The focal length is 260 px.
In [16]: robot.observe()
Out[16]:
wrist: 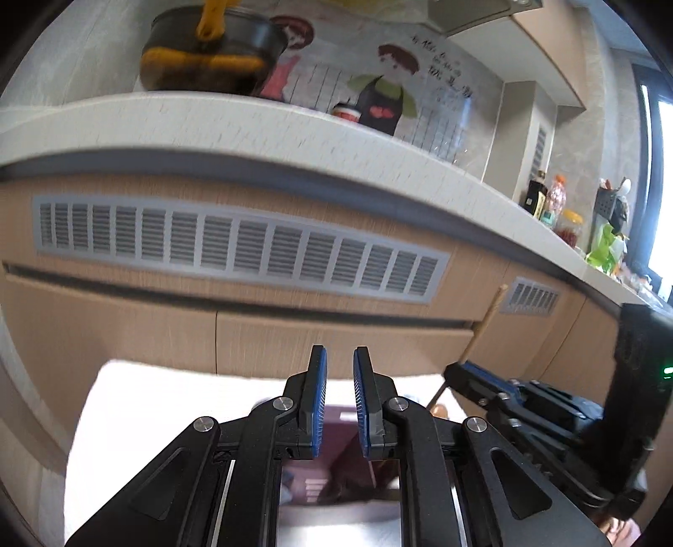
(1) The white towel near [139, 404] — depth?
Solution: Approximately 22 cm
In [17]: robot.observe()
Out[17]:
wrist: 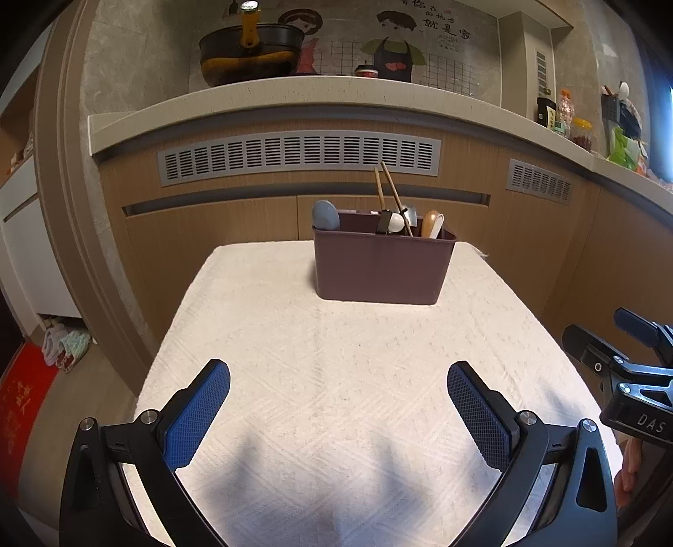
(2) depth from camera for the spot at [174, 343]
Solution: Approximately 28 cm
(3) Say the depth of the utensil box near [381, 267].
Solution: Approximately 33 cm
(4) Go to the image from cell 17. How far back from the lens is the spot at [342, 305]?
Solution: Approximately 36 cm
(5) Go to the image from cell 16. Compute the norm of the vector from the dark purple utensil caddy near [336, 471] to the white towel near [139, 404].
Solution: Approximately 25 cm
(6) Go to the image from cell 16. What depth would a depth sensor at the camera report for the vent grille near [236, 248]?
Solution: Approximately 26 cm
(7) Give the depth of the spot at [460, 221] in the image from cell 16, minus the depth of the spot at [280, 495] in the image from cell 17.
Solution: 17 cm
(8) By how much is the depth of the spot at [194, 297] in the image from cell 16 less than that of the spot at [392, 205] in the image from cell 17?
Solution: 23 cm
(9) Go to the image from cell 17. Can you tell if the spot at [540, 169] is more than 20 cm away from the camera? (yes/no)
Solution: Yes
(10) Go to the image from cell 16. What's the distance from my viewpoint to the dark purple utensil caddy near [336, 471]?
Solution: Approximately 22 cm
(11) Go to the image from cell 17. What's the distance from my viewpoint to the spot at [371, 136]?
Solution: Approximately 43 cm
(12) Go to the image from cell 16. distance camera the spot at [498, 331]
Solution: Approximately 47 cm
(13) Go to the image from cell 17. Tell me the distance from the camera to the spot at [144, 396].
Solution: Approximately 21 cm
